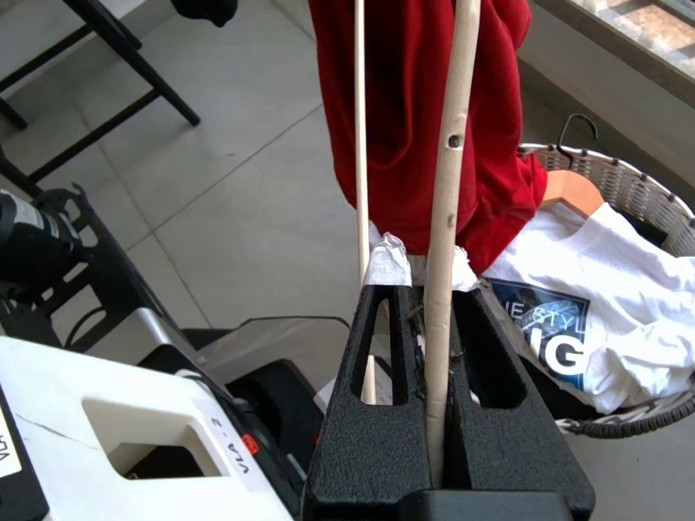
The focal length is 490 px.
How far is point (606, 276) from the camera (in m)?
0.551
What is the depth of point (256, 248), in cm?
107.2
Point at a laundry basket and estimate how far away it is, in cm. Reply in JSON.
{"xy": [636, 195], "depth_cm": 61.6}
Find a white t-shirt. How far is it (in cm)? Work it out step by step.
Pixel: (633, 316)
Endpoints: (581, 399), (656, 247)
Size in the image = √((656 - 581)² + (399 - 247)²) = 169 px
Real size ≈ 18.8 cm
Depth = focal length × real size / size in the image = 490 × 18.8 / 169 = 54.5 cm
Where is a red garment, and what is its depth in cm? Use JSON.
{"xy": [505, 186], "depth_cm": 48.9}
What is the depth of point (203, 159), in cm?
119.3
